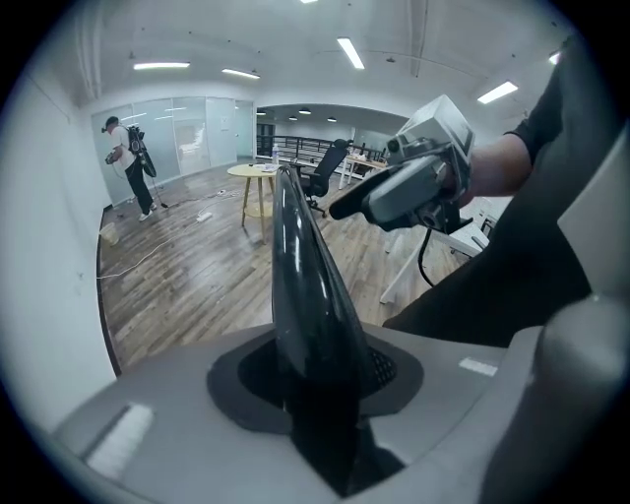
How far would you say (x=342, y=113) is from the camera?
355.2 cm

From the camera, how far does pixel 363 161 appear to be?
2.516 meters

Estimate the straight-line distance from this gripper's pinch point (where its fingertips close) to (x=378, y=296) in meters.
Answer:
1.208

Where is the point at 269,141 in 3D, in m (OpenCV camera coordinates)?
(-1.556, -3.901, 4.557)

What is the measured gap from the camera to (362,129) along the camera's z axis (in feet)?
12.079

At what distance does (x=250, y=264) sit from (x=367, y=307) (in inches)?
40.64

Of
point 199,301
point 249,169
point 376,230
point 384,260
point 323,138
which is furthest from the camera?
point 323,138

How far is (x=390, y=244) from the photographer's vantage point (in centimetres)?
161.8

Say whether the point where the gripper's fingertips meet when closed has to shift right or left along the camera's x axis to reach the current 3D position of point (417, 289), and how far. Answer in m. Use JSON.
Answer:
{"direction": "right", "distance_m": 1.001}

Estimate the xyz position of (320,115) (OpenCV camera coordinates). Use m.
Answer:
(0.250, -4.225, 3.753)

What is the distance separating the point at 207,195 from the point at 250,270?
208.0cm

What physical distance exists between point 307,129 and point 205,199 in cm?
410.1

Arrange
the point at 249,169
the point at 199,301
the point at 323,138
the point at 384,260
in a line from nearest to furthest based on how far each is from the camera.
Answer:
1. the point at 199,301
2. the point at 249,169
3. the point at 384,260
4. the point at 323,138

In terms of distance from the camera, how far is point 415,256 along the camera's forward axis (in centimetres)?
77.0

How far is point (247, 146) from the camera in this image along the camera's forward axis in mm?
4598

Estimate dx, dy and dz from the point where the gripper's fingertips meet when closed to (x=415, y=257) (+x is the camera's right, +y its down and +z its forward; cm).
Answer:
(60.0, -0.6, 66.2)

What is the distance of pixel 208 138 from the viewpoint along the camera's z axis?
3.276 metres

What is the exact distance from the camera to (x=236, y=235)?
151.1 centimetres

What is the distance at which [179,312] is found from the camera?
79.6 centimetres

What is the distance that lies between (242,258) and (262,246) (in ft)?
0.772

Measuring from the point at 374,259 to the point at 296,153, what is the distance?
455.1 cm

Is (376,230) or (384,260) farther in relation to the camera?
(376,230)

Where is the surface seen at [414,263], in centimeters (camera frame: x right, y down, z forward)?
(61.9, 8.5, 79.4)

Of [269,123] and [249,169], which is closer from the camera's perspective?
[249,169]

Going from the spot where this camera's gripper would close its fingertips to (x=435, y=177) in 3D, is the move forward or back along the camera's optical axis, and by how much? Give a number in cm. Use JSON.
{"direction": "back", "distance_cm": 2.1}

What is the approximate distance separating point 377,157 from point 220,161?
5.268 metres

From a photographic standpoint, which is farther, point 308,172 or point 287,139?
point 287,139
